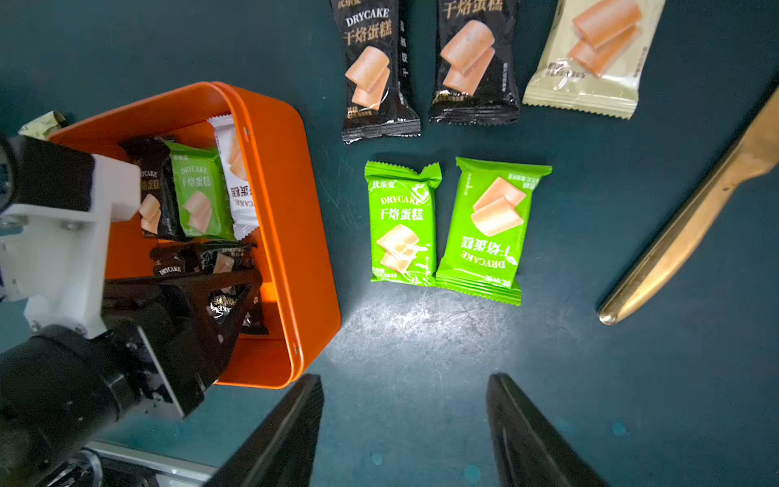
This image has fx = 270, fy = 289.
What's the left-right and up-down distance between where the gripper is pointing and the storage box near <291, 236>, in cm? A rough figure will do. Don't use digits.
Left by seven centimetres; up by one centimetre
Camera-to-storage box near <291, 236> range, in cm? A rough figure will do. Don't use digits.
Eighteen centimetres
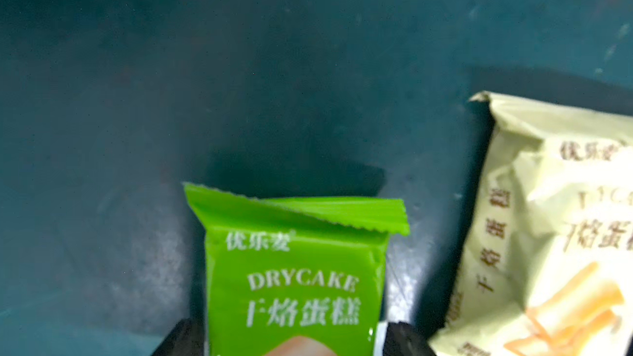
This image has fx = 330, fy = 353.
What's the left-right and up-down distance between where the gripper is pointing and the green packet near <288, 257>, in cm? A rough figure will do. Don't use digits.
Left by zero centimetres; up by three centimetres
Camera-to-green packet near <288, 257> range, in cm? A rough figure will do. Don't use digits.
Eight centimetres
